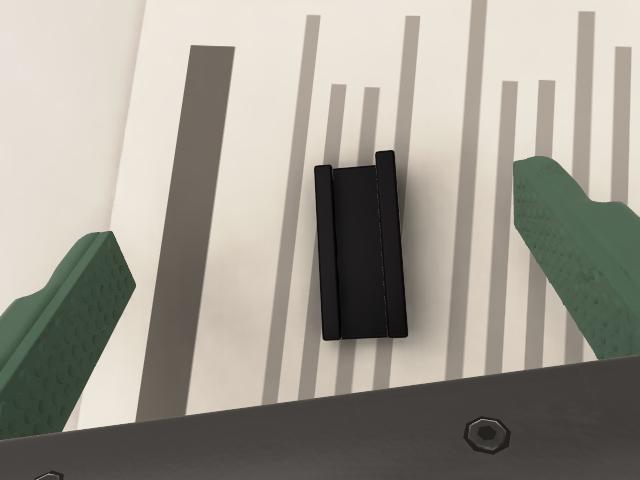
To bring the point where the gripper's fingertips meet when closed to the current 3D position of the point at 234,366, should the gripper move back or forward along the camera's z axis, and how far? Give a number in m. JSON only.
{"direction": "forward", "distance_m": 0.026}

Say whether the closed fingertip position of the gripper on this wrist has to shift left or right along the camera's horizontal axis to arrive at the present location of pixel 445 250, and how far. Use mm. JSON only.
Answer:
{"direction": "right", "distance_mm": 43}

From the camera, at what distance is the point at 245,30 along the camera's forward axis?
197 millimetres

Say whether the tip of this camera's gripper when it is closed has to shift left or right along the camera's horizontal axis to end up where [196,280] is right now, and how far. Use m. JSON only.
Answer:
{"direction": "left", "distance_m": 0.040}

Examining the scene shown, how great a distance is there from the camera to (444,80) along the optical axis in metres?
0.184

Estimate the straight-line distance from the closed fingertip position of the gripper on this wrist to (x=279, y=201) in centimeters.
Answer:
3.6

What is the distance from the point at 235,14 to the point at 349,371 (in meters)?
0.134

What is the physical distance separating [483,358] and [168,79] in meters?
0.146

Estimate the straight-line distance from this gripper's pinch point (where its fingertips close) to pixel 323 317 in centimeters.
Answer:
3.1

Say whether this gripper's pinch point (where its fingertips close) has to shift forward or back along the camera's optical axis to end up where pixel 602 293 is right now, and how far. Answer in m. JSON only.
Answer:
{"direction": "back", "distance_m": 0.056}

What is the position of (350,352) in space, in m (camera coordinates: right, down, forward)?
(0.010, 0.036, 0.175)

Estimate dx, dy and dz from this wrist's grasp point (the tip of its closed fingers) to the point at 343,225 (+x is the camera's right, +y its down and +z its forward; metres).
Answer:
(0.010, -0.001, 0.023)

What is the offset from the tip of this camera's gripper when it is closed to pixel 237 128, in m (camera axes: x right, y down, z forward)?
(-0.027, -0.036, 0.039)

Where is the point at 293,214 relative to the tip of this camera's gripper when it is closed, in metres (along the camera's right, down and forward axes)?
(-0.007, -0.005, 0.031)

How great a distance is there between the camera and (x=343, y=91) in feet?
0.619

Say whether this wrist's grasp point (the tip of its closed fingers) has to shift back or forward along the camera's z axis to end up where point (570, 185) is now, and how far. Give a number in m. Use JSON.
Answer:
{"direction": "back", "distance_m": 0.028}

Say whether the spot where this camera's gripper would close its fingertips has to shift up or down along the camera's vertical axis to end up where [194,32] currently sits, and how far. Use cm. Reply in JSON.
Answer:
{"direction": "up", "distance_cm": 7.3}

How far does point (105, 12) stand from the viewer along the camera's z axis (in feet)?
0.690

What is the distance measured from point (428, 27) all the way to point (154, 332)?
5.57 inches

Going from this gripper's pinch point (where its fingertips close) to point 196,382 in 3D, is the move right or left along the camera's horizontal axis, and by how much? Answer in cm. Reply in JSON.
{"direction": "left", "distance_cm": 3.9}
